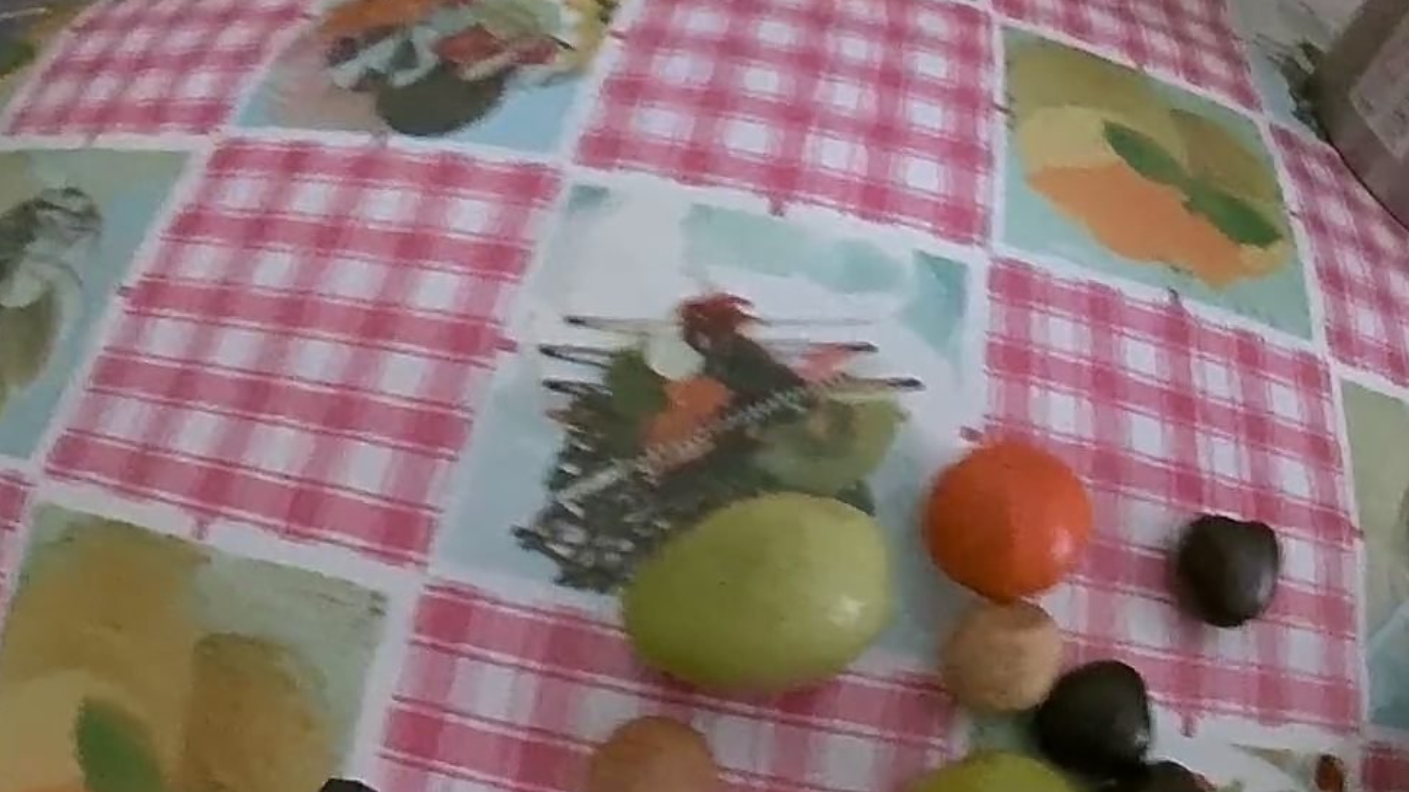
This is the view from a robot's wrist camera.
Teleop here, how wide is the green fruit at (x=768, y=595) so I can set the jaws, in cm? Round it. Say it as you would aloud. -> four centimetres
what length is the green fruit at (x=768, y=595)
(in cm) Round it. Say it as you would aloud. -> five centimetres
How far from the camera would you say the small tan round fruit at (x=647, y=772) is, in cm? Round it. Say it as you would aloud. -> sixteen centimetres
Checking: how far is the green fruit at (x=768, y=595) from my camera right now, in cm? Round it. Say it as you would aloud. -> sixteen centimetres
